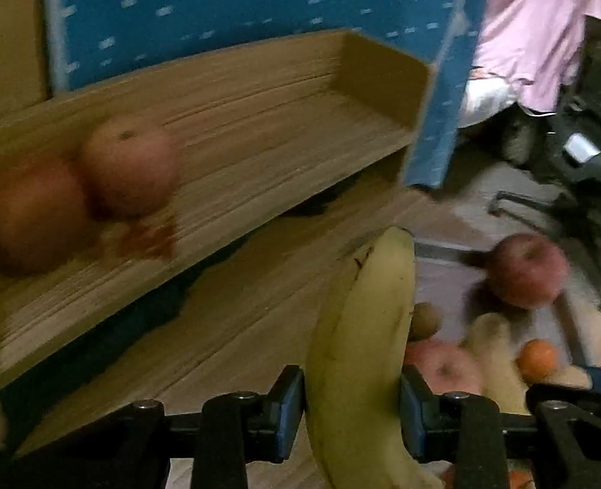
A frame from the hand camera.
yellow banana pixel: (363, 353)
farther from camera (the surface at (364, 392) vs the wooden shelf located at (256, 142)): the wooden shelf located at (256, 142)
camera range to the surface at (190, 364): 11.2 inches
